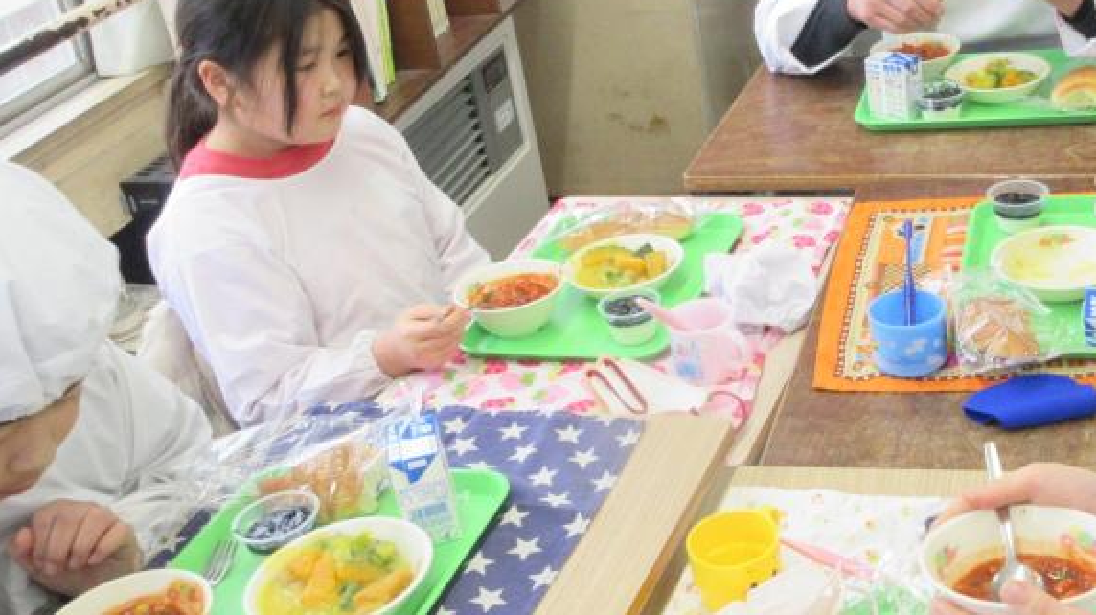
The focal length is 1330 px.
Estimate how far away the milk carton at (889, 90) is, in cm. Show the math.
Edge pixels: (893, 50), (893, 122)
Real span ≈ 11.2 cm
Span in the image = 122 − 50 = 72 px
Distance = focal length × real span / span in the image = 1330 × 11.2 / 72 = 206.9 cm
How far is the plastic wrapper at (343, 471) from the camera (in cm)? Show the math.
Edge pixels: (213, 458), (447, 465)
Real span ≈ 25.0 cm
Span in the image = √((447 − 213)² + (465 − 458)²) = 234 px
Distance = focal length × real span / span in the image = 1330 × 25.0 / 234 = 142.1 cm
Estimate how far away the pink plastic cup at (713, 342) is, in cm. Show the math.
Edge pixels: (708, 297), (708, 387)
Real span ≈ 11.1 cm
Span in the image = 387 − 297 = 90 px
Distance = focal length × real span / span in the image = 1330 × 11.1 / 90 = 164.0 cm
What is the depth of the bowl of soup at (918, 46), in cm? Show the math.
Edge pixels: (883, 37), (952, 64)
Real span ≈ 12.7 cm
Span in the image = √((952 − 883)² + (64 − 37)²) = 74 px
Distance = focal length × real span / span in the image = 1330 × 12.7 / 74 = 228.3 cm
